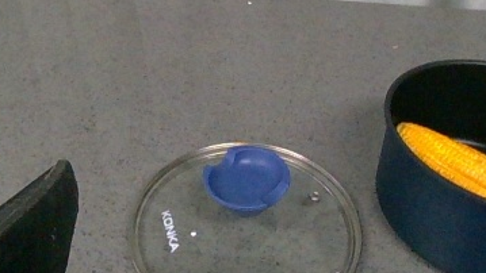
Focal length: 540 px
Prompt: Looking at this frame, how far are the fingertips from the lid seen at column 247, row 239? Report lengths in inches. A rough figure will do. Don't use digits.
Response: twelve inches

